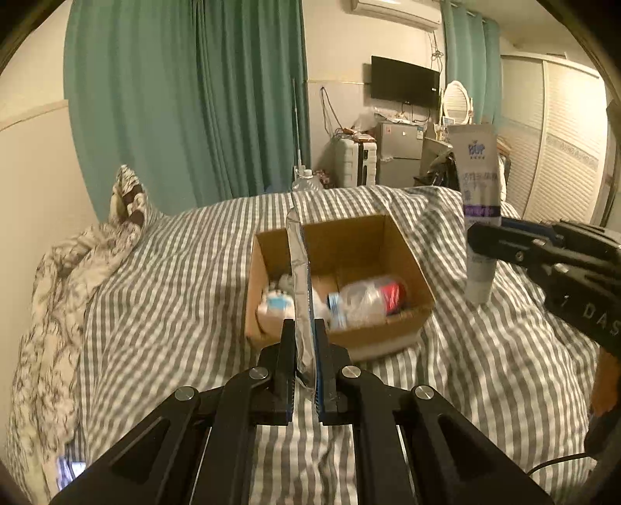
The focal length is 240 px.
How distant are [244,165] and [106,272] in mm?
2007

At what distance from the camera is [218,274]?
43.6 centimetres

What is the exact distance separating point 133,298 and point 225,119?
2.044 meters

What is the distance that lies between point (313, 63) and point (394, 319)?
7.361ft

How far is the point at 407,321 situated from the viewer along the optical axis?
0.243m

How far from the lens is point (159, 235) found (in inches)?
20.47

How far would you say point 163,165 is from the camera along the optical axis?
1081 millimetres

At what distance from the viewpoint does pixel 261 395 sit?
70 millimetres

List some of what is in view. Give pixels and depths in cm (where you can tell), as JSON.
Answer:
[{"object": "grey checked duvet", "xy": [175, 311], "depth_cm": 37.4}, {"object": "TV", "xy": [406, 82], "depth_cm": 156.2}, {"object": "open cardboard box", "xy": [404, 249], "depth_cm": 31.4}, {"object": "crumpled floral blanket", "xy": [58, 280]}, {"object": "small fridge", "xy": [400, 154], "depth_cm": 169.8}]

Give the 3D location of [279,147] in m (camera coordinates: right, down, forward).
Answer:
(-0.206, -1.106, 2.045)

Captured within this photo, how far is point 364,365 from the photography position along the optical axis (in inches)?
11.93

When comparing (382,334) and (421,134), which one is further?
(421,134)

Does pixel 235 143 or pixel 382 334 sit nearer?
pixel 382 334

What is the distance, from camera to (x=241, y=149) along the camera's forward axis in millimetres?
1997

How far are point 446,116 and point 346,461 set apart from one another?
2639 mm

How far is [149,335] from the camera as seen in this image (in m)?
0.307

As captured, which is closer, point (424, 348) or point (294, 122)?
point (424, 348)

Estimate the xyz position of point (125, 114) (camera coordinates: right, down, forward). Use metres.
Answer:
(-0.767, -0.658, 0.662)
